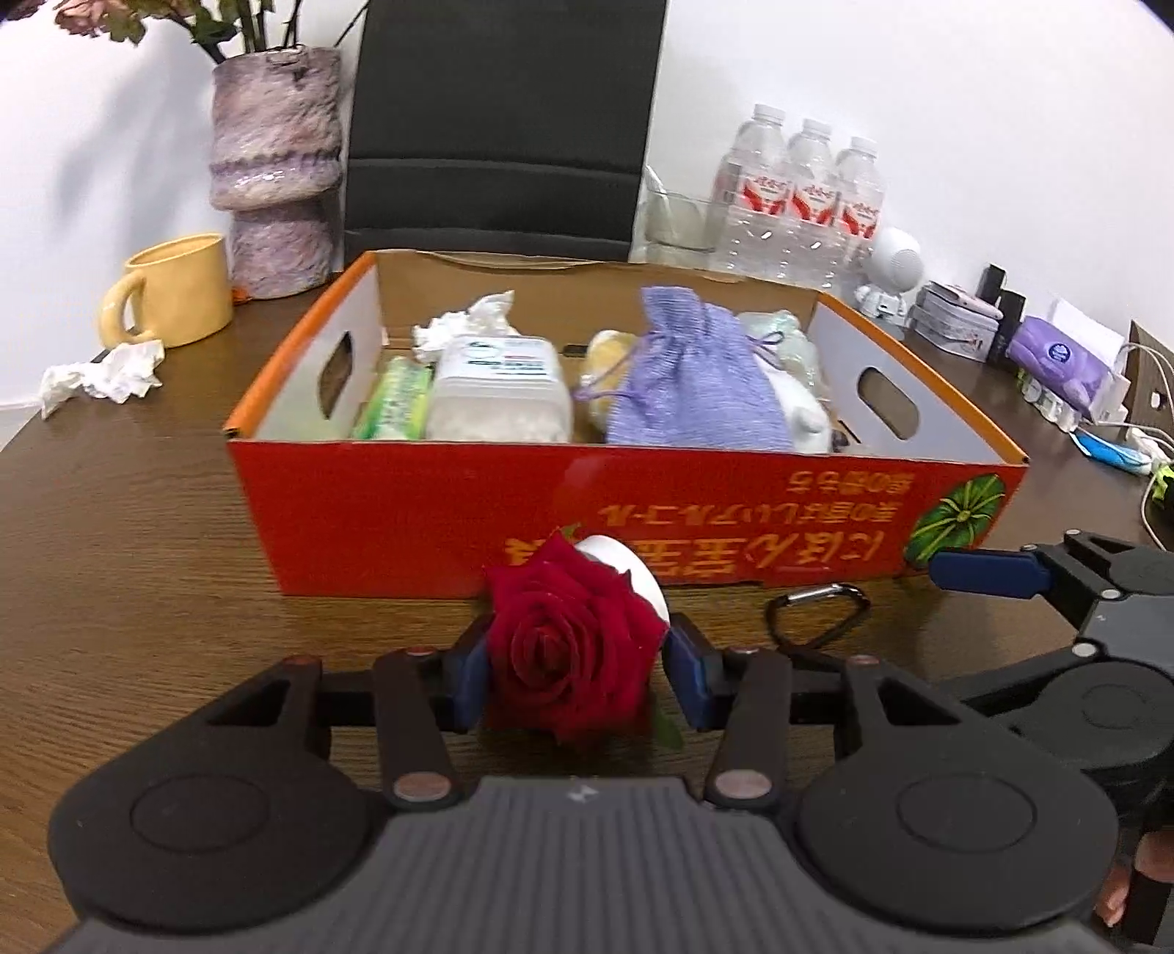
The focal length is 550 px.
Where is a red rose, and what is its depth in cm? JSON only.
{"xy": [573, 650], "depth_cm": 12.4}
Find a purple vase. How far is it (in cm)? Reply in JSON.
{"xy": [276, 169], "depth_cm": 35.3}
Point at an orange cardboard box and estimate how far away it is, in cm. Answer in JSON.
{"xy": [441, 507], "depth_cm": 16.2}
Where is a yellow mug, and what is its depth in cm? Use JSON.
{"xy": [173, 290], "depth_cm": 31.7}
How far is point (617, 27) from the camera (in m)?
0.328
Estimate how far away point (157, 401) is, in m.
0.279
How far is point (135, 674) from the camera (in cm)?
14.0
